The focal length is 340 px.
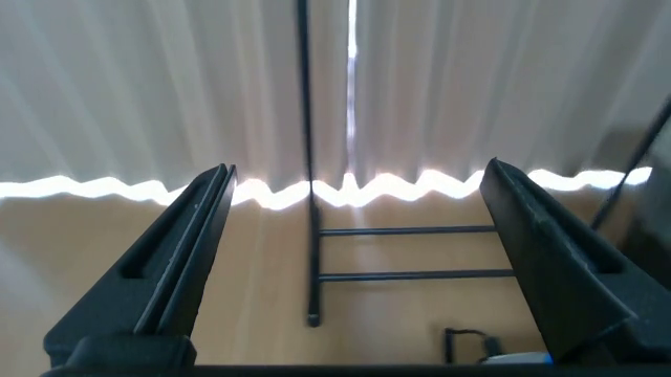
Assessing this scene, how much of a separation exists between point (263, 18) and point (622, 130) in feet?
3.688

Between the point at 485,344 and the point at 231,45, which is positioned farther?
the point at 231,45

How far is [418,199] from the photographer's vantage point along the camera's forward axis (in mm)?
1151

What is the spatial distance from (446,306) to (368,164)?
0.489 meters

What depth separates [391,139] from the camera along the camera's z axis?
107.4 cm

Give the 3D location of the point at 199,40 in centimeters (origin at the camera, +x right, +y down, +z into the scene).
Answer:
(-33.5, -37.2, 86.6)

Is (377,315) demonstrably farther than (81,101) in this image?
No

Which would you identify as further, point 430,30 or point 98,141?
point 98,141

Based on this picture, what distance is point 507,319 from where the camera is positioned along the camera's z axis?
81.5cm

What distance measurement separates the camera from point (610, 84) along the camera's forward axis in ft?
3.166

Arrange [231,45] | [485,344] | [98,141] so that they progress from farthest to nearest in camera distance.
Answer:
[98,141]
[231,45]
[485,344]

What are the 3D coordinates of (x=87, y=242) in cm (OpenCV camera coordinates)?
(-75.5, 17.5, 104.8)

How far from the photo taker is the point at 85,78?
3.120ft

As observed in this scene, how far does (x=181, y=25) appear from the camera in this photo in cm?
85.3

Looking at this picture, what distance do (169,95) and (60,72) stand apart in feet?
0.962

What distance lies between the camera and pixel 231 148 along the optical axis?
3.587 ft

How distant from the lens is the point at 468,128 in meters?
1.039

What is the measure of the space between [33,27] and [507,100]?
50.81 inches

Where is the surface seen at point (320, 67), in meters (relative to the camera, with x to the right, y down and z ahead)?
(-0.030, -0.323, 0.928)

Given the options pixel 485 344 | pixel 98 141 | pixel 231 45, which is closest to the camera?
pixel 485 344

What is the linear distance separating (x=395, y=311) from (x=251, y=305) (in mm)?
364

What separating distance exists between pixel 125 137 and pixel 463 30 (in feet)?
3.415

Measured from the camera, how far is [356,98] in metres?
0.968
